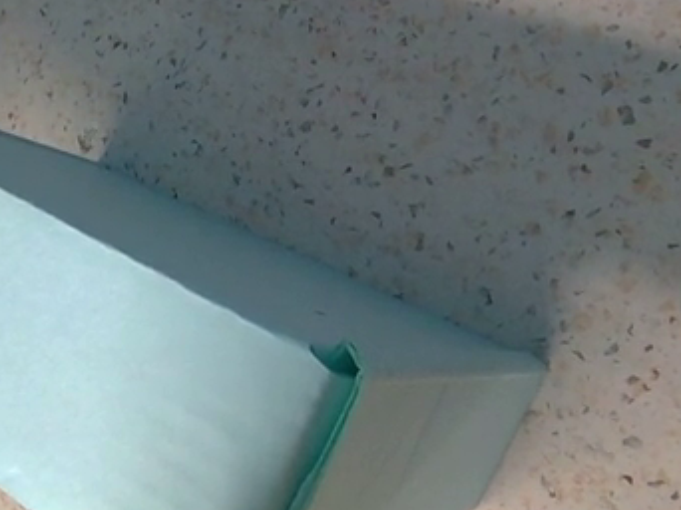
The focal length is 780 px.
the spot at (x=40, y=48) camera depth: 11 in.
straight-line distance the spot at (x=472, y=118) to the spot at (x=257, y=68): 3 in.
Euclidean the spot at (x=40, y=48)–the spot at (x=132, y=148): 2 in.
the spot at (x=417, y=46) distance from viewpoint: 8 in.
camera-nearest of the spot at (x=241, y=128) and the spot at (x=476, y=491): The spot at (x=476, y=491).
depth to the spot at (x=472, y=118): 8 in.
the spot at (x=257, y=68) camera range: 9 in.
